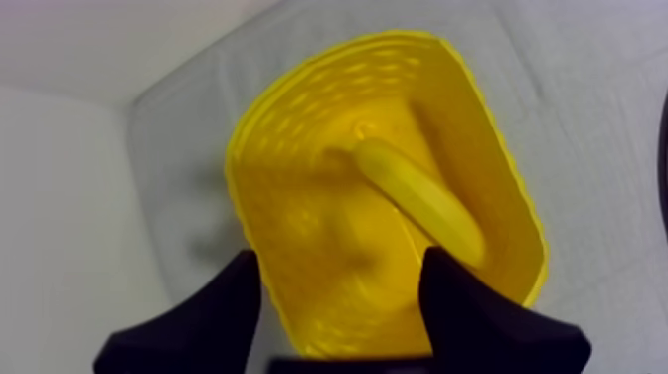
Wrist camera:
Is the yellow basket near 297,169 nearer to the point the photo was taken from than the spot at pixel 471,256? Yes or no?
No.
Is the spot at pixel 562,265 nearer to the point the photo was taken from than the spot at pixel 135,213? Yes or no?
Yes.
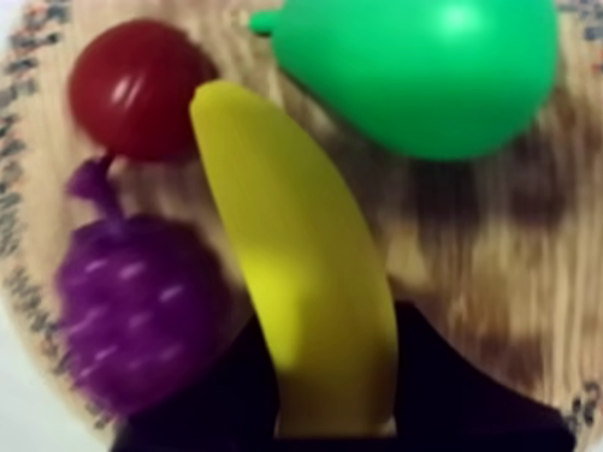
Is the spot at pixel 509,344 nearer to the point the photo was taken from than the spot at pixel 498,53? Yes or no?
No.
